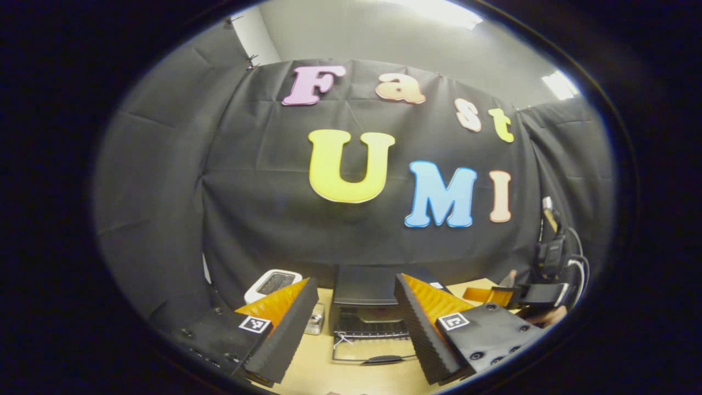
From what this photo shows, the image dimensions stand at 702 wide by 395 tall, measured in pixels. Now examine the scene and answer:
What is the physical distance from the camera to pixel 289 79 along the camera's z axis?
676 mm

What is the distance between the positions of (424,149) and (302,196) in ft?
1.872

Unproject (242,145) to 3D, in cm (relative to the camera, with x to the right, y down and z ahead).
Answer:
(-50.0, -29.7, 65.4)

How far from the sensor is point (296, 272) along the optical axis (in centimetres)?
71.2

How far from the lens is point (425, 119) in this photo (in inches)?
27.37

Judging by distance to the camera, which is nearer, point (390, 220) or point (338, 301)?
point (338, 301)

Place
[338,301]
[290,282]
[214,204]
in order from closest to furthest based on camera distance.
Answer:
1. [338,301]
2. [290,282]
3. [214,204]

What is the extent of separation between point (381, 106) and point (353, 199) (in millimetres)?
507

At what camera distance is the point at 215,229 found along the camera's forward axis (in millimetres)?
643

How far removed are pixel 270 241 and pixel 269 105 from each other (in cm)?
73.5

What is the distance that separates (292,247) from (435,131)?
0.884 metres

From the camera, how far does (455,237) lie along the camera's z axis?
0.705m

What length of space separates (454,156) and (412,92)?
0.428 meters

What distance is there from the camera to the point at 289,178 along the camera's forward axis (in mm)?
678

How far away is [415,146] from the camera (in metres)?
0.699

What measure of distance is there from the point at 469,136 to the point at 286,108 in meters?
0.926

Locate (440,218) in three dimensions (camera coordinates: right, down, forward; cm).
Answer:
(39.2, 8.0, 70.2)

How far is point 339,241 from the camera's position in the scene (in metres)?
0.695

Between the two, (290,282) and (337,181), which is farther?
(337,181)

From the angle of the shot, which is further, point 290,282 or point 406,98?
point 406,98

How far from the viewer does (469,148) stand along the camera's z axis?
704 millimetres

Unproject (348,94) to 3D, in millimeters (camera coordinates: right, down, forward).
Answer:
(-15, -581, 692)

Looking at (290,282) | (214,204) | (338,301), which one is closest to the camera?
(338,301)
